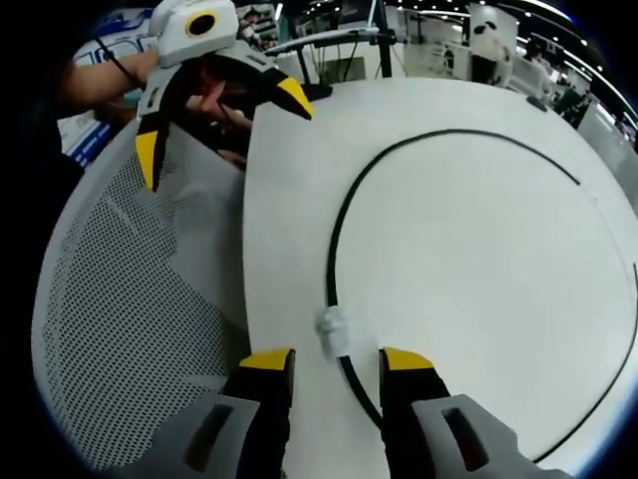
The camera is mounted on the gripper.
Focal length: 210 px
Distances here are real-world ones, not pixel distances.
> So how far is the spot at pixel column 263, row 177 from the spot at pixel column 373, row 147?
Estimated: 5 inches.
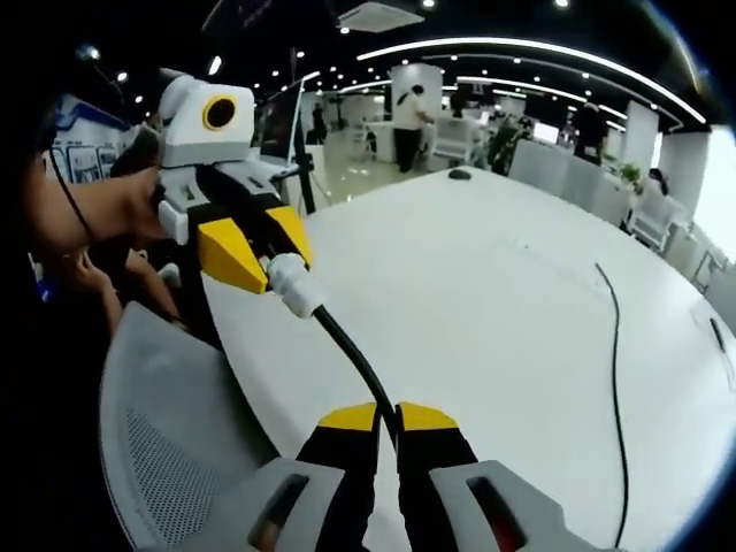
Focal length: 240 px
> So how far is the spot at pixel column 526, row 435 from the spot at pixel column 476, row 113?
Estimated: 146 inches.
